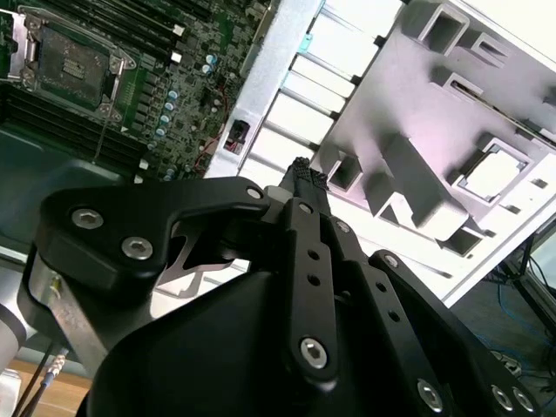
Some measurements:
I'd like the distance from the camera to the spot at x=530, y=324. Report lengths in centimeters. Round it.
About 172 cm.
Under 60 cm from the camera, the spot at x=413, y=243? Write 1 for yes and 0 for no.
1
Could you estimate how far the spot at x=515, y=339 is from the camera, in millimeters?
About 1784 mm.
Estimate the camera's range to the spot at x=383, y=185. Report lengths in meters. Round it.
About 0.37 m.
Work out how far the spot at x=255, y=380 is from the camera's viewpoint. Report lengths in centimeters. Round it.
About 6 cm.
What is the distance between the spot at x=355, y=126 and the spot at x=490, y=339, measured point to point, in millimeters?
About 1921 mm.
